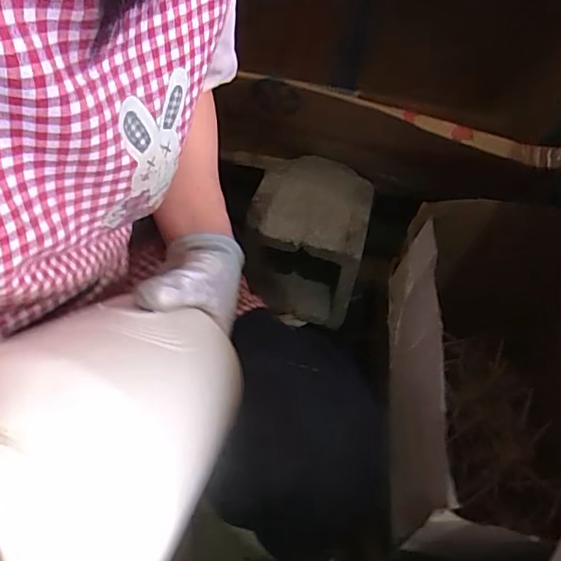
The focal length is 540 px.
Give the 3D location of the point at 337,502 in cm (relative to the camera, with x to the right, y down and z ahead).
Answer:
(9.1, 35.4, 86.8)

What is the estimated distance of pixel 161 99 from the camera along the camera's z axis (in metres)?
0.281

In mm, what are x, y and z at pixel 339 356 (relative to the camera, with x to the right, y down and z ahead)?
(105, 134, 967)

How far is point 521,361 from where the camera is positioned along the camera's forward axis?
85.6 cm

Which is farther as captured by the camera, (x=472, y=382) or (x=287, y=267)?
(x=287, y=267)

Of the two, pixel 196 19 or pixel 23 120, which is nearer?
pixel 23 120

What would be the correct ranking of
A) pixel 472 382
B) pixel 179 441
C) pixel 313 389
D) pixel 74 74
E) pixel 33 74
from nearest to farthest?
pixel 33 74, pixel 74 74, pixel 179 441, pixel 472 382, pixel 313 389

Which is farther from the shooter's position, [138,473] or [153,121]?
[153,121]

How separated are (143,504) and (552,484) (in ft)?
2.265

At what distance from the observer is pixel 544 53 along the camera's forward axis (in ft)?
2.575

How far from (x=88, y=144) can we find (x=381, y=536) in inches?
29.69

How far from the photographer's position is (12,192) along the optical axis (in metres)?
0.238

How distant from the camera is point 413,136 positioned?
0.903 m

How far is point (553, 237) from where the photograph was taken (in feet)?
2.910

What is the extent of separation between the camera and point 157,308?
0.334m

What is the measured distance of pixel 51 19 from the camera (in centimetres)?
20.5

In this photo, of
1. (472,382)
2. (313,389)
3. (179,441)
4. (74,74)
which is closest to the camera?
(74,74)

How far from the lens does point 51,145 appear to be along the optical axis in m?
0.235

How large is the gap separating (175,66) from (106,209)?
0.084 meters

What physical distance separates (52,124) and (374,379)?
0.775m

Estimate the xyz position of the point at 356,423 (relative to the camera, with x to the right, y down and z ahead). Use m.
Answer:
(0.127, 0.239, 0.908)

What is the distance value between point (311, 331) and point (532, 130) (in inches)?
18.89

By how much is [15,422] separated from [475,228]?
0.634 metres
